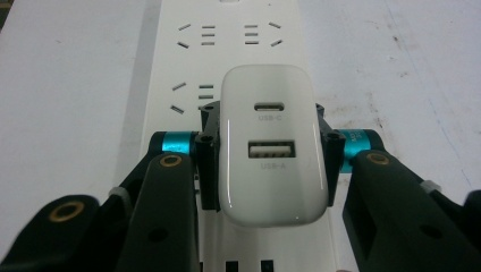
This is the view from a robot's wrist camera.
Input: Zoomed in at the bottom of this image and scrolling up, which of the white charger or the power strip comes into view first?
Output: The white charger.
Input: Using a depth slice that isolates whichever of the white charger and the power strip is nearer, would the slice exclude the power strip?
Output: Yes.
